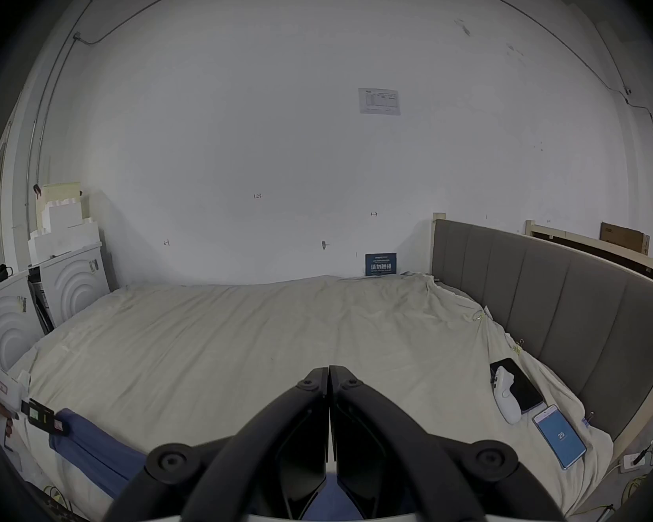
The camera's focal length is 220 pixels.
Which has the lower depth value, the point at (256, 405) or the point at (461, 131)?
The point at (256, 405).
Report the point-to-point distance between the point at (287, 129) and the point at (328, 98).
Approximately 282 millimeters.
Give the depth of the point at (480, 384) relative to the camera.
Approximately 371 millimeters.
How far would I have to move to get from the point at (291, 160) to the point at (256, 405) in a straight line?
Approximately 1083 millimeters.
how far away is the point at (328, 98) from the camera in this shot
Approximately 1008 millimeters.
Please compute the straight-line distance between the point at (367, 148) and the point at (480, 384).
Approximately 1128 millimeters.
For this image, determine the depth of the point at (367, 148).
Approximately 1079 millimeters.
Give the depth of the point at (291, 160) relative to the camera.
Approximately 1093 millimeters.
